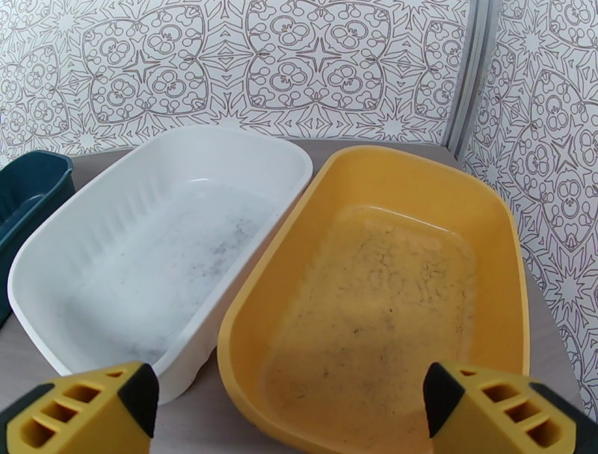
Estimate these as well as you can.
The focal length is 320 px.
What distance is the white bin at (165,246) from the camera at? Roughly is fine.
253 mm
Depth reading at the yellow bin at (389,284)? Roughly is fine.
236 mm
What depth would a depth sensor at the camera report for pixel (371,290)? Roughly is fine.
231 mm
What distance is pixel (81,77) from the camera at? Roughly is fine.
341 mm
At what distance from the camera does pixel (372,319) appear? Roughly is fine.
212 mm
